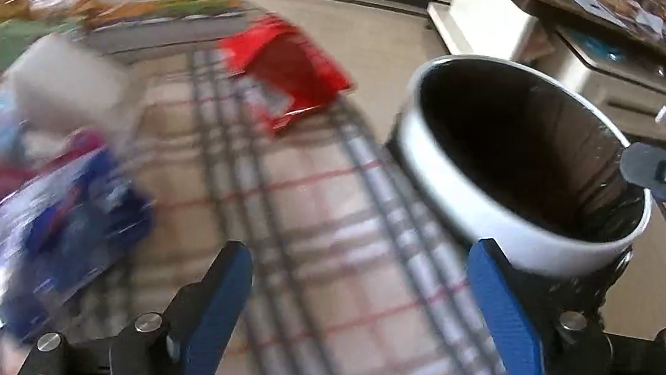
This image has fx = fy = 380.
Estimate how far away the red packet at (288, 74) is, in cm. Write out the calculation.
Physical size ~ 6.1 cm
Edges: (256, 20), (311, 112)
Size in the image = sqrt((311 - 256)**2 + (112 - 20)**2) = 107 px
Distance from the camera = focal length * physical size / size in the image = 380 * 6.1 / 107 = 21.7 cm
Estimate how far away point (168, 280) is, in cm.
13.8
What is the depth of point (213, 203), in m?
0.17
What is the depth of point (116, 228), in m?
0.12
